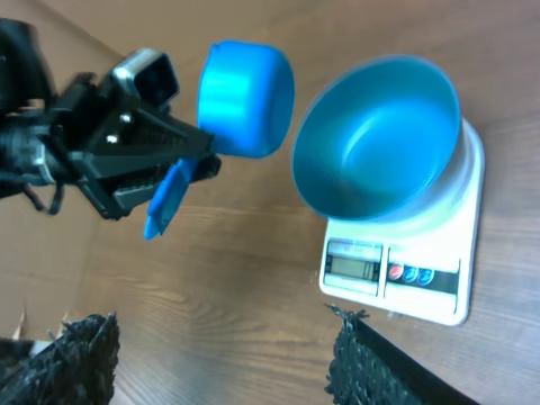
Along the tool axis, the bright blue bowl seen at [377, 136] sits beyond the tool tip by 33.2 cm.
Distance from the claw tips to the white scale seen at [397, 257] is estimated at 32.3 cm.
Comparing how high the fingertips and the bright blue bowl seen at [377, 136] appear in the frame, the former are lower.
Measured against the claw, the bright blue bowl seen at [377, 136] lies right.
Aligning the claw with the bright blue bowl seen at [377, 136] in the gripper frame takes 16.3 cm right and 3.3 cm down.
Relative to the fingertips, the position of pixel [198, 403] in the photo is lower.
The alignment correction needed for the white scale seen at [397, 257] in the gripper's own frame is 16.7 cm right and 13.4 cm down.
